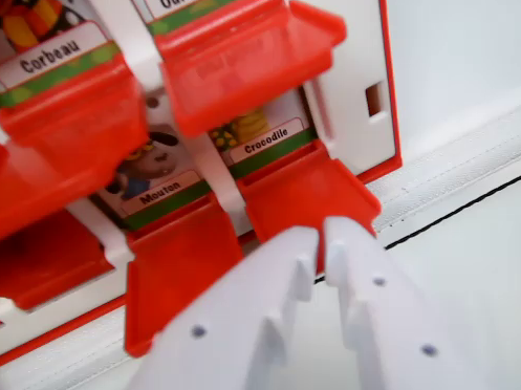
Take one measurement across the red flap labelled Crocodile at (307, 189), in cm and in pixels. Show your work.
Physical span ~ 3.2 cm
Endpoints: (242, 194), (364, 186)
Apparent span = sqrt((364 - 242)**2 + (194 - 186)**2) = 122 px
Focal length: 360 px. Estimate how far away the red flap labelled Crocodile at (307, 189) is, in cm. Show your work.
Depth = focal length * physical span / apparent span = 360 * 3.2 / 122 = 9.4 cm
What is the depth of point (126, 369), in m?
0.12
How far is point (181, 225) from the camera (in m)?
0.10
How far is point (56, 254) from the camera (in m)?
0.09
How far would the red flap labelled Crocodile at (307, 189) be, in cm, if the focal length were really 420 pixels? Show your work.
Depth = focal length * physical span / apparent span = 420 * 3.2 / 122 = 11.0 cm
